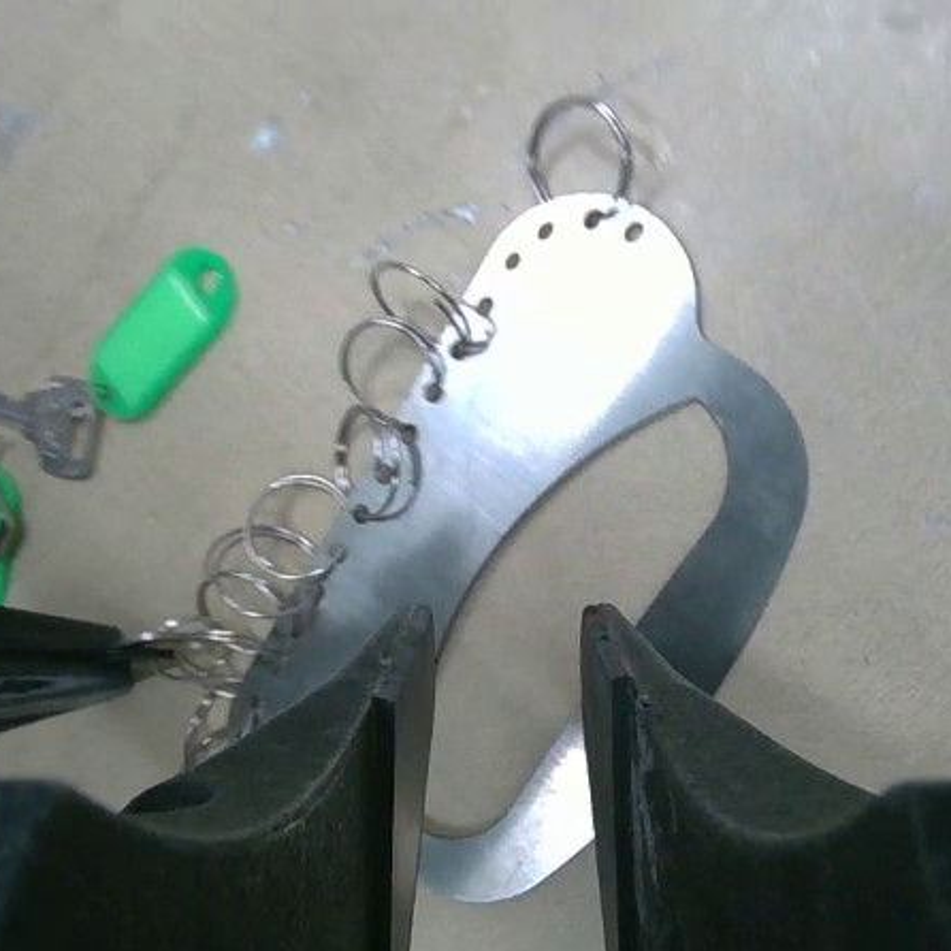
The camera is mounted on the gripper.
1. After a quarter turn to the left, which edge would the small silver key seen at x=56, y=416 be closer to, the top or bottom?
bottom
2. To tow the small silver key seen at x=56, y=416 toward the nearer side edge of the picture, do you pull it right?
no
